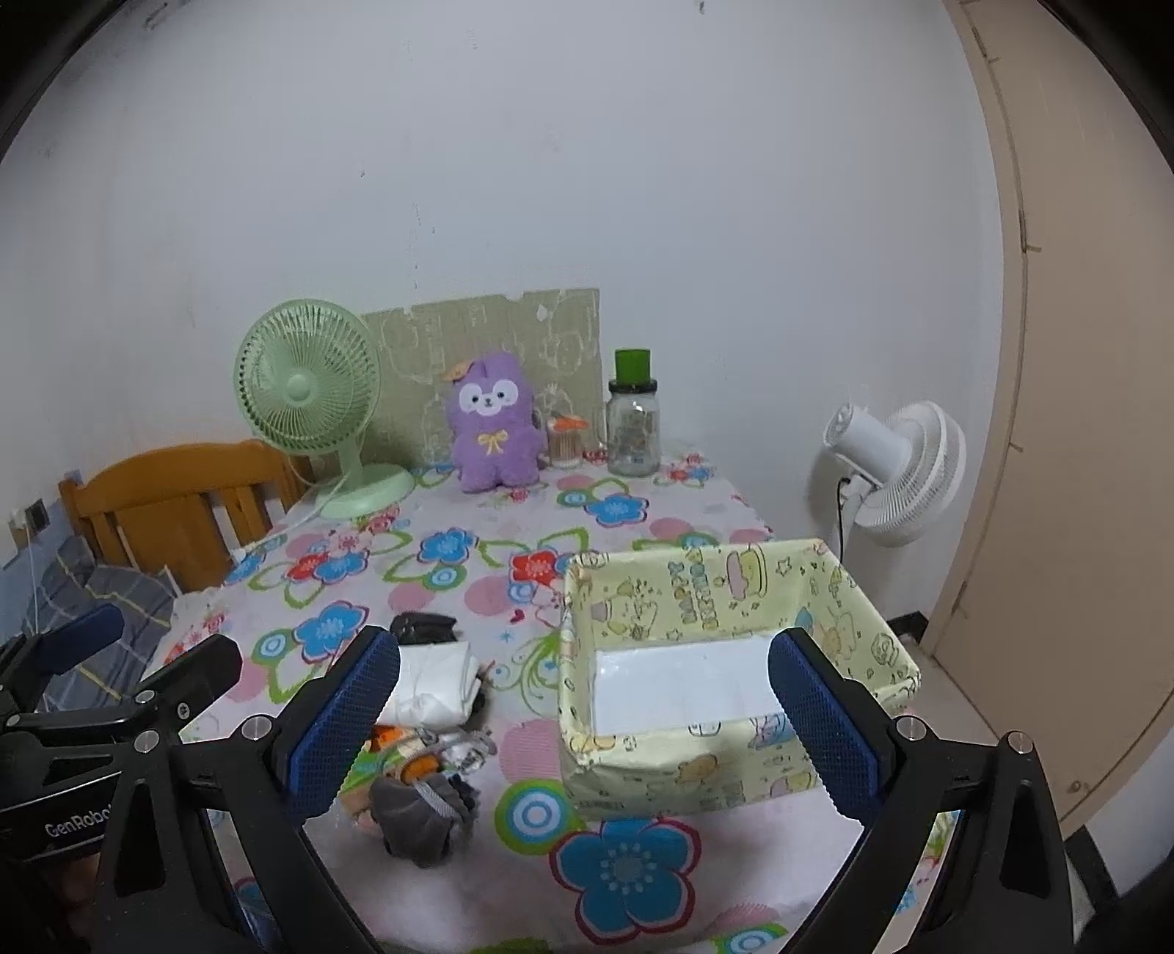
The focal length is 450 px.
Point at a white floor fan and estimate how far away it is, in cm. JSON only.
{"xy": [907, 461], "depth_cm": 64.6}
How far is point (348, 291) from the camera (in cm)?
63.1
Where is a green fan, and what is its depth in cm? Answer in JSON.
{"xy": [307, 362], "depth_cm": 47.3}
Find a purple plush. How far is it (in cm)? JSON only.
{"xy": [499, 442], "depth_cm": 64.2}
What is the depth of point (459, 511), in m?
0.607
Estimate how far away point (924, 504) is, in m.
0.586
